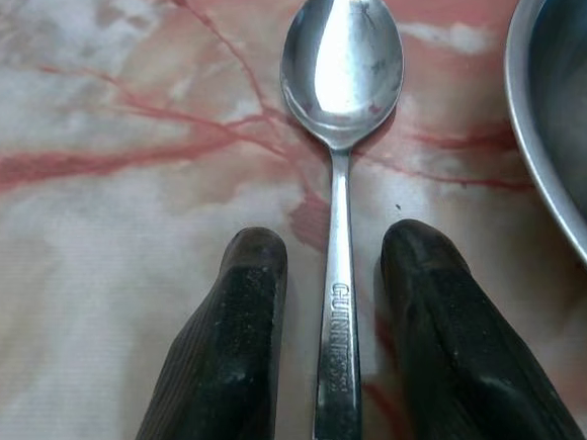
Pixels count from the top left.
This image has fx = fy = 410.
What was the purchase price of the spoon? The photo cannot show that.
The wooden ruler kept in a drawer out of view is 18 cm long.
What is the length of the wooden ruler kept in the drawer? 18 cm
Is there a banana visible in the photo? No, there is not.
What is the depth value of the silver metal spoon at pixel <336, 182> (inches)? around 5 inches
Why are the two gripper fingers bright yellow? The two gripper fingers are not bright yellow; they are black.
